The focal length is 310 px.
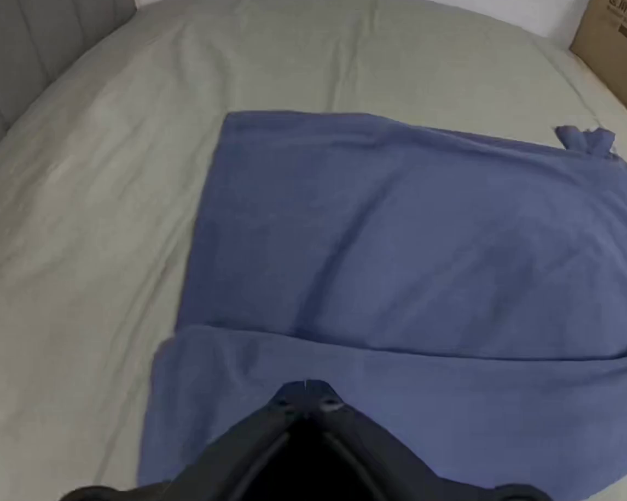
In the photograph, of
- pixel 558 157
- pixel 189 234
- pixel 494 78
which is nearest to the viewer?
pixel 189 234

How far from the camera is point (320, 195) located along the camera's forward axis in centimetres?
25.6

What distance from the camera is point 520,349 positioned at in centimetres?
19.3

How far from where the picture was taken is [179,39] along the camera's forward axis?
0.45 m

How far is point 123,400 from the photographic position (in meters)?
0.16

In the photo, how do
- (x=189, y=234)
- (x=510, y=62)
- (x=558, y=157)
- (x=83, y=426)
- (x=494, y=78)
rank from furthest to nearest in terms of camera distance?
1. (x=510, y=62)
2. (x=494, y=78)
3. (x=558, y=157)
4. (x=189, y=234)
5. (x=83, y=426)

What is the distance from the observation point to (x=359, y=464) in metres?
0.06

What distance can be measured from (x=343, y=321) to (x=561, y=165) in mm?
360

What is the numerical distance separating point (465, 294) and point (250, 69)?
377 mm

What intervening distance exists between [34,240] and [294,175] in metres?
0.26

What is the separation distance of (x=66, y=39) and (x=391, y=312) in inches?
31.05

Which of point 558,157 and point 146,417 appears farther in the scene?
point 558,157

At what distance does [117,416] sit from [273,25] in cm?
61.4

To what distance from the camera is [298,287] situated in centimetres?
21.1

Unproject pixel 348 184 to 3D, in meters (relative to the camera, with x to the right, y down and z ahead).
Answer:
(0.030, -0.057, 0.264)

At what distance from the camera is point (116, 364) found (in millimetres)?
173

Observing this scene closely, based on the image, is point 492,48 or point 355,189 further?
point 492,48

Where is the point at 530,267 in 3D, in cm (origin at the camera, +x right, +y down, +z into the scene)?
(19.1, 1.4, 23.1)

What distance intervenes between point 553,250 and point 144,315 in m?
0.36

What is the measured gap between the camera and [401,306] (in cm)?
20.8

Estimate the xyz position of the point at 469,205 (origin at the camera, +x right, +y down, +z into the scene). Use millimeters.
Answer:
(143, -41, 261)

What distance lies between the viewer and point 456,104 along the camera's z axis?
0.35m

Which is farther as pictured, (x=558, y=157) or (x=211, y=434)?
(x=558, y=157)
